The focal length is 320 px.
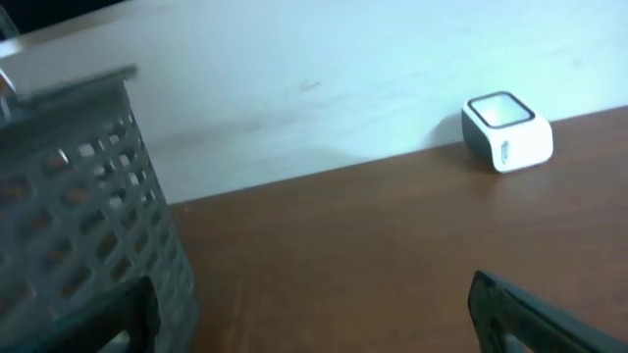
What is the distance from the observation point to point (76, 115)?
219 mm

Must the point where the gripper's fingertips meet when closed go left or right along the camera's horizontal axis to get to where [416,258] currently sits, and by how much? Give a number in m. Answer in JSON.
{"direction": "right", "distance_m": 0.121}

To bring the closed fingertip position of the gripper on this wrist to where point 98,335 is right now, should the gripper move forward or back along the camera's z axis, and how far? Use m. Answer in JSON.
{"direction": "back", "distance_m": 0.021}

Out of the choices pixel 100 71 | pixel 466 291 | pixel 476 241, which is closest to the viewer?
pixel 466 291

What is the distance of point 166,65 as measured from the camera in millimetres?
578

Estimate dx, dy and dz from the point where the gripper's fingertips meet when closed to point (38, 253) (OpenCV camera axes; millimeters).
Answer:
(-160, 11, 88)

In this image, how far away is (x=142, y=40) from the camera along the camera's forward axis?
0.56m

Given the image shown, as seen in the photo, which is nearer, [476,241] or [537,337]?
[537,337]

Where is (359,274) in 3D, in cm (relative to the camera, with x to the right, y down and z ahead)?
(5.2, 11.6, 38.1)

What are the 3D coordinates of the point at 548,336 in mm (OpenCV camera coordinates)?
(46, 31, 62)

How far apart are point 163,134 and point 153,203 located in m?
0.38

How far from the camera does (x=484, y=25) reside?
1.689 feet

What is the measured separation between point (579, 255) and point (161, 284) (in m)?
0.42

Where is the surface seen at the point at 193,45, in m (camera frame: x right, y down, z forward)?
(-0.216, -0.233, 0.559)

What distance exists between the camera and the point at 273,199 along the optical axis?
606 millimetres

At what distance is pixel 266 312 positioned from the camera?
1.197 feet

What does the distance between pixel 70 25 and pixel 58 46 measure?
50mm

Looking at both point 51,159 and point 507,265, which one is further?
point 507,265

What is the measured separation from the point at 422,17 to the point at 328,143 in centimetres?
27.1

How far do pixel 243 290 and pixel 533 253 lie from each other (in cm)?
34.0

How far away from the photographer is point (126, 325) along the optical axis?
84mm

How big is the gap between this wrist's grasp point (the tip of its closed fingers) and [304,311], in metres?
0.28

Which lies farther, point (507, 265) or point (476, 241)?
point (476, 241)

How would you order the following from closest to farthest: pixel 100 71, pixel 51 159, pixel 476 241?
pixel 51 159, pixel 476 241, pixel 100 71

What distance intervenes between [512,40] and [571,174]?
240 millimetres

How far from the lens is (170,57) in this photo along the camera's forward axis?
1.874 feet

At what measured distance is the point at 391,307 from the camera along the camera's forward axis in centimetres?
32.9
